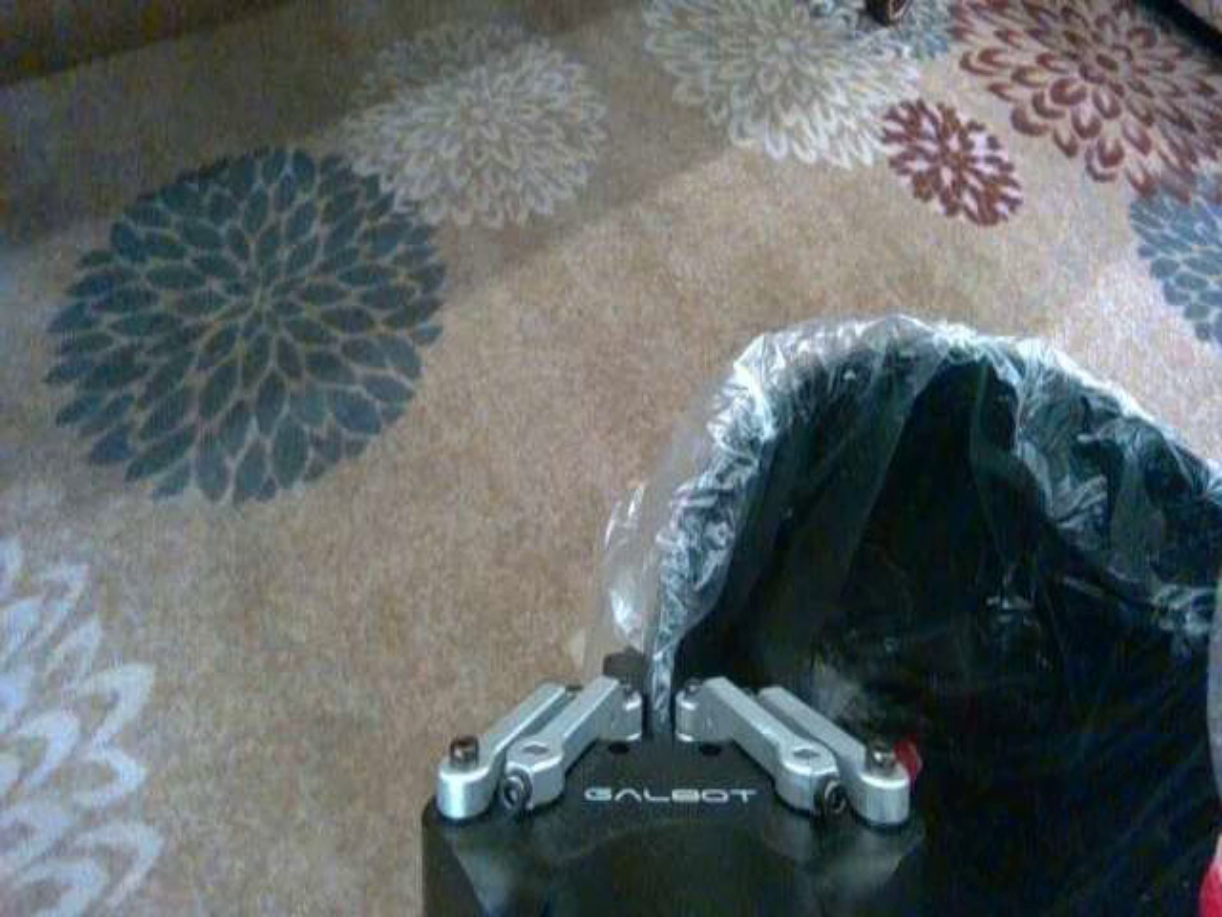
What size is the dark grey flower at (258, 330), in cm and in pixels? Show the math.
Real span ~ 34.7 cm
Opposite edges: (96, 252), (406, 402)
Span in pixels = sqrt((406 - 96)**2 + (402 - 252)**2) = 344 px
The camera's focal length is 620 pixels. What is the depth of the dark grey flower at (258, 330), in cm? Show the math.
Distance from the camera = focal length * real span / span in pixels = 620 * 34.7 / 344 = 62.5 cm
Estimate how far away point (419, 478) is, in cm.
57.6
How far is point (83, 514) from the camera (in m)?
0.521
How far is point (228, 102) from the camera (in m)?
0.748
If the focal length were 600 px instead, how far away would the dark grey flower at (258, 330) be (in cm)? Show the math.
Distance from the camera = focal length * real span / span in pixels = 600 * 34.7 / 344 = 60.5 cm
